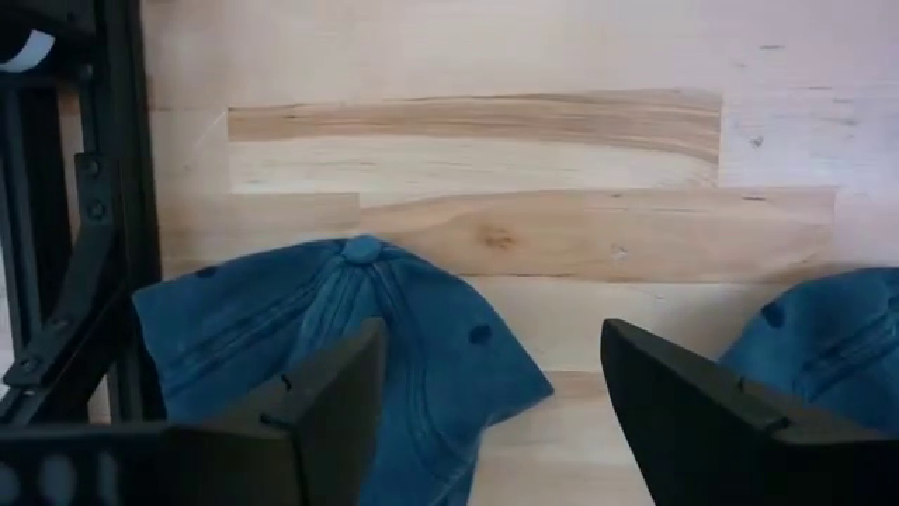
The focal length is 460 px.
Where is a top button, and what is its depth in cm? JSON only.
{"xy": [363, 246], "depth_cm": 22.4}
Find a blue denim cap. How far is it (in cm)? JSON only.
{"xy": [816, 349], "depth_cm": 18.7}
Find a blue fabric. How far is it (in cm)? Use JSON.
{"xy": [242, 316], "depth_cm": 21.6}
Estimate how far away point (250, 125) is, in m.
0.24
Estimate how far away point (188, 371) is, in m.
0.21
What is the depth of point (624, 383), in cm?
9.4
